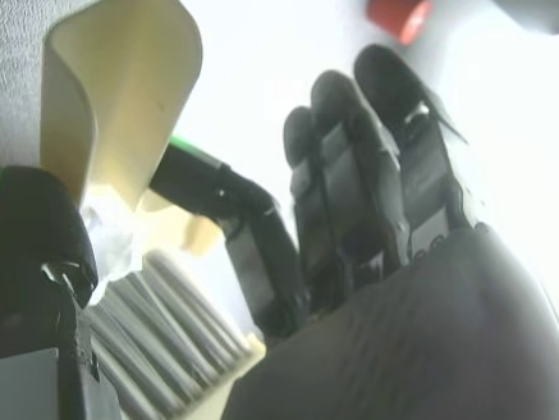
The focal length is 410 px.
**Question:** the spot at pixel <232, 64> or the spot at pixel <467, 83> nearer to camera
Format: JSON
**Answer:** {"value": "spot at pixel <232, 64>"}

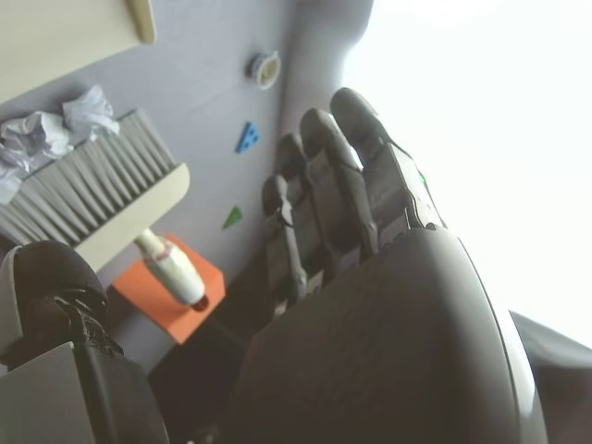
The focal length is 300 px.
**Question:** the spot at pixel <203, 129> or the spot at pixel <511, 128> nearer to camera
Format: JSON
**Answer:** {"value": "spot at pixel <203, 129>"}

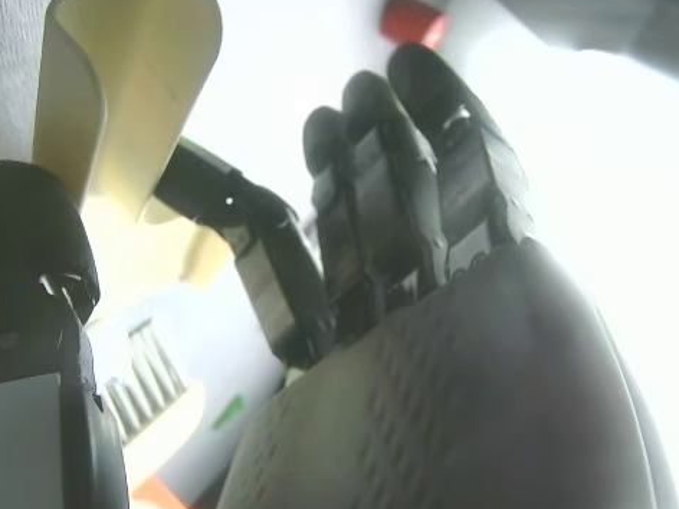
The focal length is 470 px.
**Question:** the spot at pixel <341, 28> or the spot at pixel <558, 36> nearer to camera
Format: JSON
**Answer:** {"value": "spot at pixel <341, 28>"}

